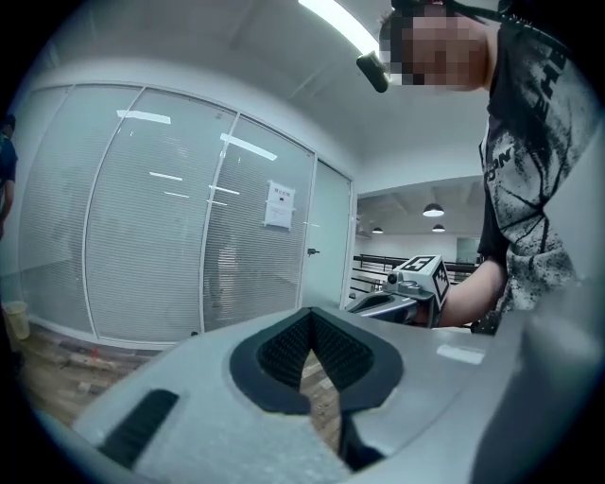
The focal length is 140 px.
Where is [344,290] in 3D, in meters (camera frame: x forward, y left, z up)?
(2.320, -0.655, -0.868)

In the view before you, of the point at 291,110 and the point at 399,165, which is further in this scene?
the point at 399,165

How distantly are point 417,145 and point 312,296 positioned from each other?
9.273ft

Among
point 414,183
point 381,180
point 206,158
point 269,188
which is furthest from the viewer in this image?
point 381,180

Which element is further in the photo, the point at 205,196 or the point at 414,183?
the point at 414,183

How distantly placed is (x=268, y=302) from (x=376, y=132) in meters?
3.348

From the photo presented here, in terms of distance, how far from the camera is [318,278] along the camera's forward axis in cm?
193.9

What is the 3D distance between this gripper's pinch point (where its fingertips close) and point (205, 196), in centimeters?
133.3

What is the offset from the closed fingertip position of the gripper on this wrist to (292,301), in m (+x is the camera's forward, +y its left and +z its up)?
(1.556, 0.175, -0.697)

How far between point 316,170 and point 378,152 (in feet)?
4.589

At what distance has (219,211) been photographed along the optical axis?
1.124m

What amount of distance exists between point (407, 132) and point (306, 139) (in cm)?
175.9

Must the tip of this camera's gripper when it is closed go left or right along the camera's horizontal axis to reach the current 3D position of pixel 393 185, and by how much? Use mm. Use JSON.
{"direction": "right", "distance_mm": 1363}

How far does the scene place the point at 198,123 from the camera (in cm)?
89.3

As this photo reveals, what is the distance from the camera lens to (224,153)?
1.093 meters

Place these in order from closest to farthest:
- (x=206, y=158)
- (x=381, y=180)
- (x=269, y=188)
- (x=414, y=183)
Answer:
(x=206, y=158) < (x=269, y=188) < (x=414, y=183) < (x=381, y=180)

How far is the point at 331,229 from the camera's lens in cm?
208.0

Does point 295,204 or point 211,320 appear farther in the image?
point 295,204

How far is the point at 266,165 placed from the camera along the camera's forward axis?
4.501 ft

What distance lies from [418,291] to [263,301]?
1513 millimetres

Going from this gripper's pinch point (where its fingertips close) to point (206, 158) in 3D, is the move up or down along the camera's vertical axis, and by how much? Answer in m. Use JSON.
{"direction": "up", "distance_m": 0.771}

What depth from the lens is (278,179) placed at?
147.7 centimetres

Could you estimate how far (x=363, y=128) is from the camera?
233.5 centimetres

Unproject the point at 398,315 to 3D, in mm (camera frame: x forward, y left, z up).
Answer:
(151, -117, -96)

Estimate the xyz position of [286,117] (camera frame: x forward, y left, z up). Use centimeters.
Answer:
(147.1, 24.4, 154.9)

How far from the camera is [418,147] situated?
1.649m

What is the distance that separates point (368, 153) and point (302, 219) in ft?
6.442
